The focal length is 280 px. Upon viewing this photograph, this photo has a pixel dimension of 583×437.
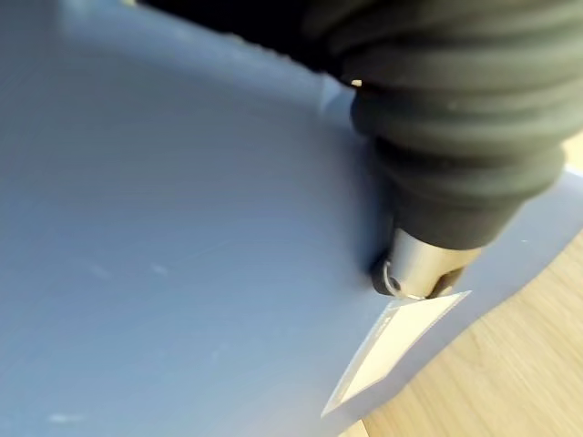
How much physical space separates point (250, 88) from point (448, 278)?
90 mm

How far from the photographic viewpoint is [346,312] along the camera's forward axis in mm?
134

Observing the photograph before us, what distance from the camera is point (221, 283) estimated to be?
0.09m

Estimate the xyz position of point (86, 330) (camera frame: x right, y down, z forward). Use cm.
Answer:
(-5.6, 2.6, 7.6)

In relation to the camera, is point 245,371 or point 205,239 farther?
point 245,371

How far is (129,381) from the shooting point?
9.0 cm

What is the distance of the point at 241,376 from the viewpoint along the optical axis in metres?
0.11

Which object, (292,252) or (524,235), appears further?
(524,235)

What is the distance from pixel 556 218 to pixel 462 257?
0.13 m

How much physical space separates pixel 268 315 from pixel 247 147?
0.209 ft

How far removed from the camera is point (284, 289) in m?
0.10

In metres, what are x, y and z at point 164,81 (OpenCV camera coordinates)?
(-0.025, -0.029, 0.054)

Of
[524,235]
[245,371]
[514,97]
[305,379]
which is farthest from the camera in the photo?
[524,235]

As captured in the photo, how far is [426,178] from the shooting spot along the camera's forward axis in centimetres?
7.0

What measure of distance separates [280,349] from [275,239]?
0.05 meters

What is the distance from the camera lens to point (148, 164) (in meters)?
0.06

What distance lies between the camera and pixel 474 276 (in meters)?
0.18

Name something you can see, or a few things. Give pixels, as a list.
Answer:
- flat blue plastic folder (165, 238)
